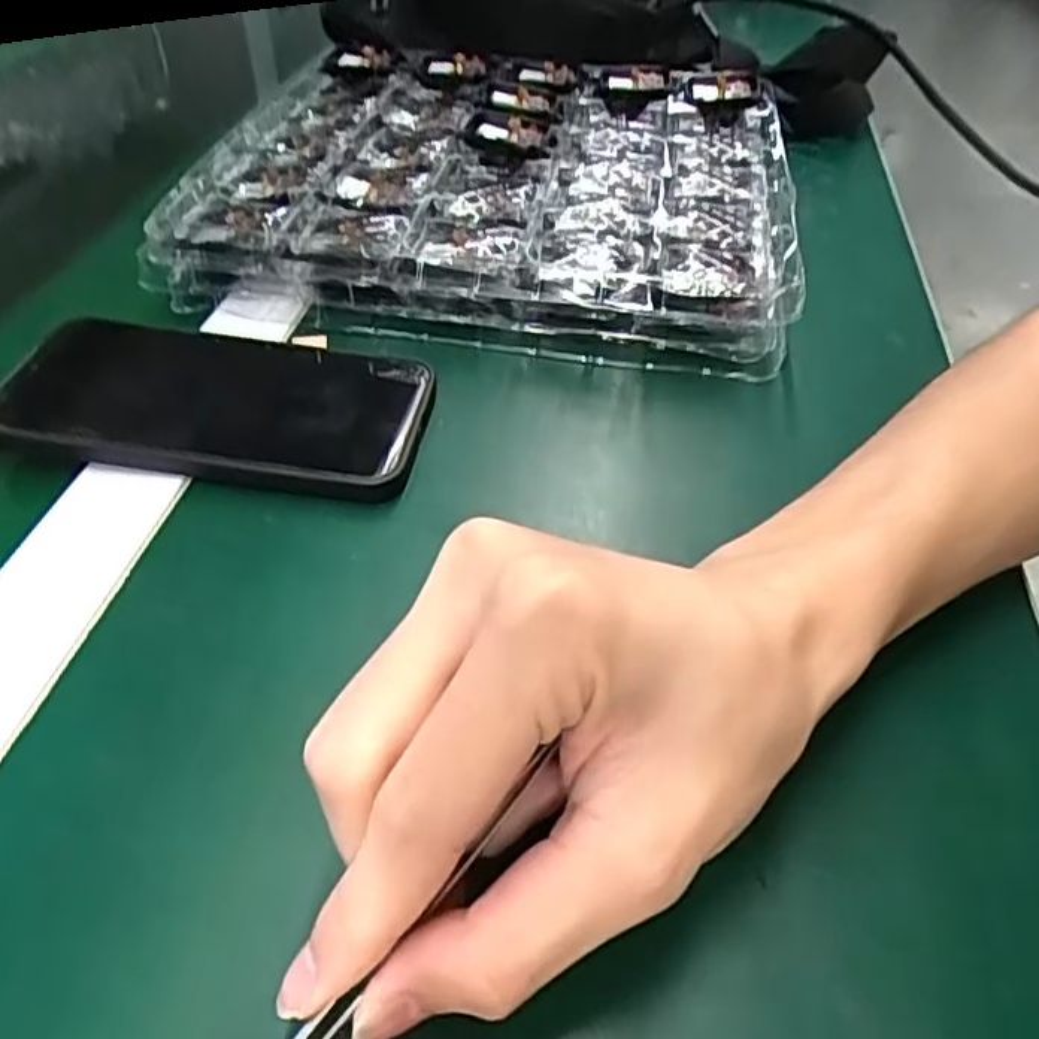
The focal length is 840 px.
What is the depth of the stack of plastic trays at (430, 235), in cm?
44.9
